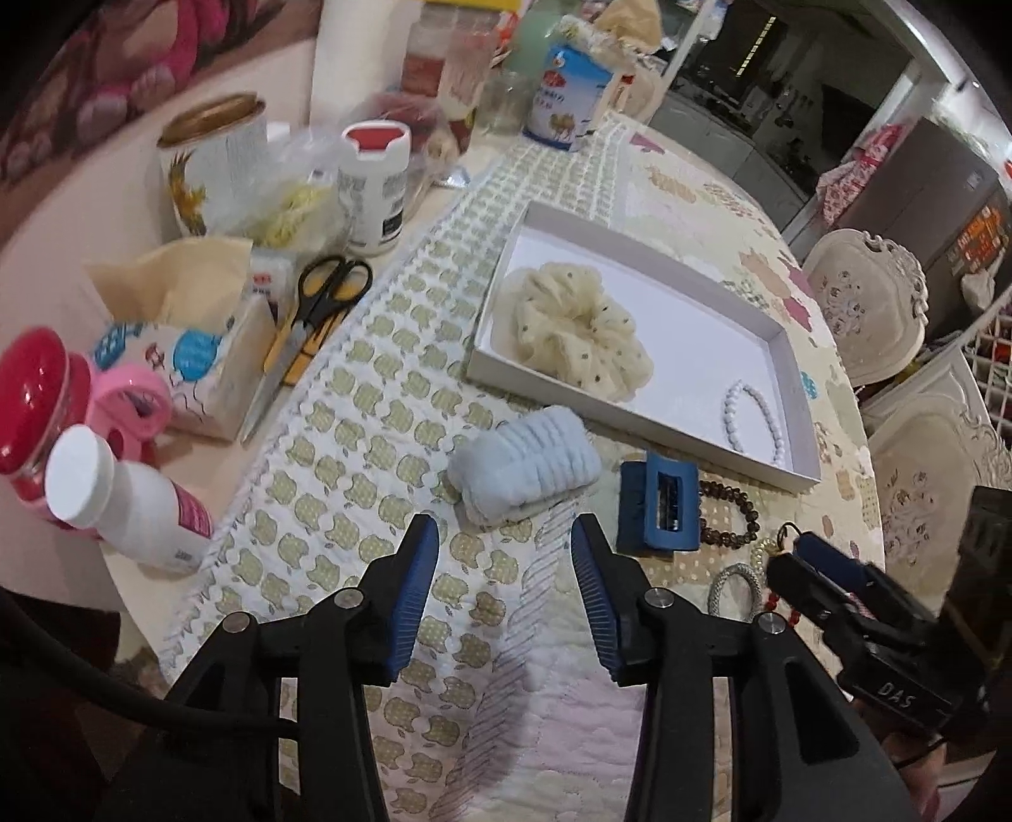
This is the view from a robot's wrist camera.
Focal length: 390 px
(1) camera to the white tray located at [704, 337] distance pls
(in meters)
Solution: Roughly 0.353 m.
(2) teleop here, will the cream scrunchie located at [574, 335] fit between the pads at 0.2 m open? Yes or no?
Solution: Yes.
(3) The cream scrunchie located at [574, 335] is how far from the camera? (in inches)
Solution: Roughly 10.1 in.
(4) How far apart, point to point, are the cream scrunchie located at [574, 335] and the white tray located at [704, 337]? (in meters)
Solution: Roughly 0.185 m.
